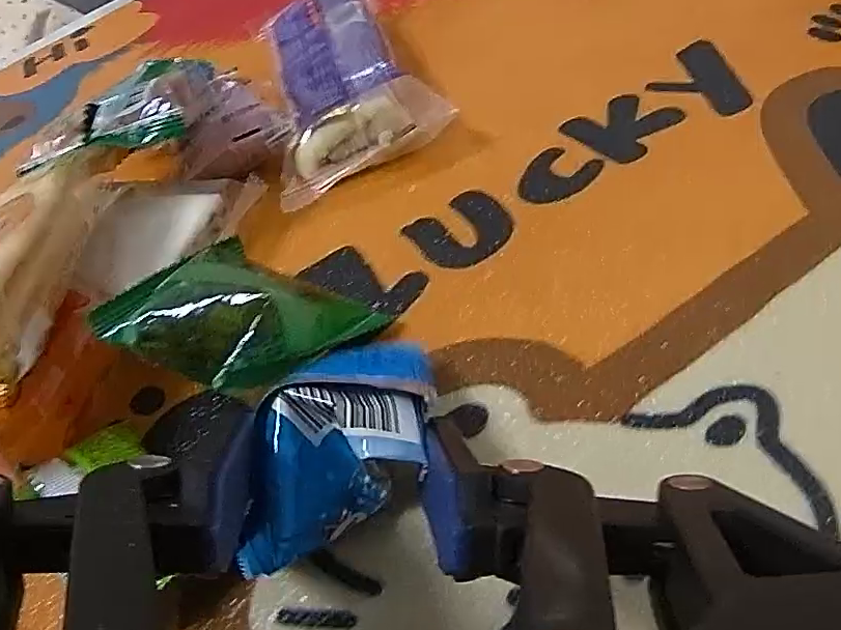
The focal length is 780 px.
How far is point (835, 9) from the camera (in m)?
0.26
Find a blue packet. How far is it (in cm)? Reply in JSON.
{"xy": [346, 414], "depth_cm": 13.8}
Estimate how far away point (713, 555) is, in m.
0.07
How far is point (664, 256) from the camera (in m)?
0.20
